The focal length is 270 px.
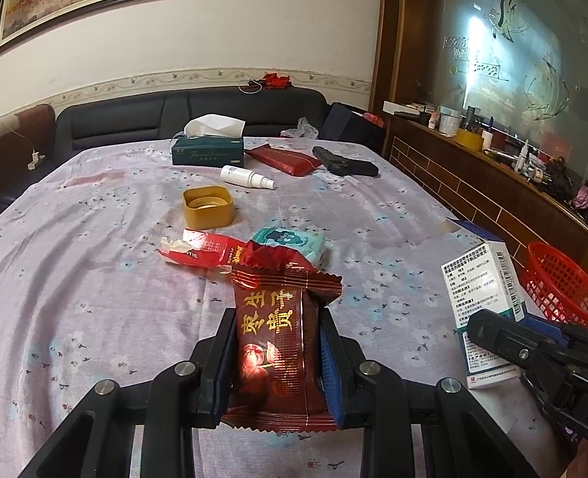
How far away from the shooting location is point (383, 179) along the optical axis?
56.2 cm

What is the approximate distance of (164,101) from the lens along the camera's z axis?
132.1 centimetres

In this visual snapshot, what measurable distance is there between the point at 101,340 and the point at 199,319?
92mm

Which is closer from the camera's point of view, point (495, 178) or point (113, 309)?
point (113, 309)

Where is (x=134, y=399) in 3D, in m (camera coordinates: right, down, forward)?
(-0.048, 0.049, 0.062)

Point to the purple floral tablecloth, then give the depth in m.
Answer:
(57,260), 0.236 m

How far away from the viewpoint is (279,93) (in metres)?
1.474

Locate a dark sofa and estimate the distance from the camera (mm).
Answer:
[190, 113], 1360 mm

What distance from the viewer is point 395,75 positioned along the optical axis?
1.209 m

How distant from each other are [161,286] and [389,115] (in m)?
1.458

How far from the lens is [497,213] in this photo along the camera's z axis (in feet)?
2.209

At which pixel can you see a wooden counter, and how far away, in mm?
(501, 171), 633 mm

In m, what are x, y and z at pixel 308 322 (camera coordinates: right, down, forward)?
(0.006, 0.031, 0.098)

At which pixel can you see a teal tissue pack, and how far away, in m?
(290, 241), 0.284 m

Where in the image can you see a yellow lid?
(208, 205)

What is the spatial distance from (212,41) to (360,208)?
163.4 centimetres

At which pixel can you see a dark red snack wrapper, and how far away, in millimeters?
(274,349), 91 millimeters

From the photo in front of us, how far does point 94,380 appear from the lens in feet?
0.472

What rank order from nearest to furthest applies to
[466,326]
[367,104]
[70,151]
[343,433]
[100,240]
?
1. [466,326]
2. [343,433]
3. [100,240]
4. [70,151]
5. [367,104]

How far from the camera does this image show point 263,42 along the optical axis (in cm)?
141.7

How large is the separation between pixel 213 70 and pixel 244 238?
1.630 meters

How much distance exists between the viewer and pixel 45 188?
1.284 feet

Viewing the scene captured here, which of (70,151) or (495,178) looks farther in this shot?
(70,151)
